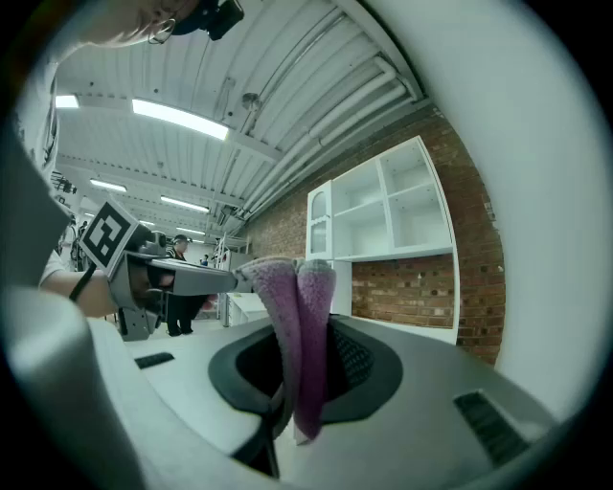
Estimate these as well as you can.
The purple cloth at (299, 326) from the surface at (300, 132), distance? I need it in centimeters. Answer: approx 213.8 cm
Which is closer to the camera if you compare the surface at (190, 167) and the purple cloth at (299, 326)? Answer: The purple cloth at (299, 326) is the nearer one.
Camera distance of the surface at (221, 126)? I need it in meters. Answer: It's 1.128 m away.
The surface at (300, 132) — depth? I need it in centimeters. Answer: The camera is 161.2 cm from the surface at (300, 132).
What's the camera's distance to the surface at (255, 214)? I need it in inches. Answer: Maybe 141.5 in.
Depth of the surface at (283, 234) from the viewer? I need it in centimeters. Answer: The surface at (283, 234) sits about 226.5 cm away.
